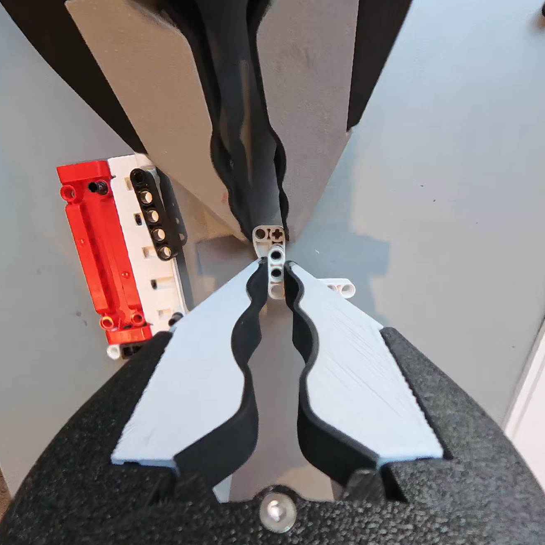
Looking at this photo, what's the depth of pixel (393, 483) in cm?
Roughly 5.7 cm.
Using depth, how far is pixel (92, 418) from pixel (253, 302) in cm?
approx 5.4 cm
Check which of pixel (141, 270) and pixel (353, 425) is farther from the camera.
That would be pixel (141, 270).
